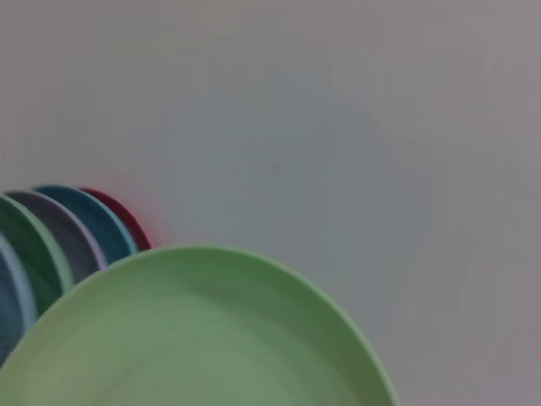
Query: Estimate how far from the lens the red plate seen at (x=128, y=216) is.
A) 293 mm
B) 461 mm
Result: B
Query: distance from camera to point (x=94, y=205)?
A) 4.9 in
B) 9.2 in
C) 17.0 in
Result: C
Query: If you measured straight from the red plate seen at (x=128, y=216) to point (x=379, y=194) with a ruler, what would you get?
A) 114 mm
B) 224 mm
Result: B
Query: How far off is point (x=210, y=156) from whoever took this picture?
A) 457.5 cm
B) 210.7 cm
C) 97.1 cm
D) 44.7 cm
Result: D
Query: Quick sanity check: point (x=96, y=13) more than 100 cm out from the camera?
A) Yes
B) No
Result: B
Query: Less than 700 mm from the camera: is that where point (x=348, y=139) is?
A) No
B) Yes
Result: B
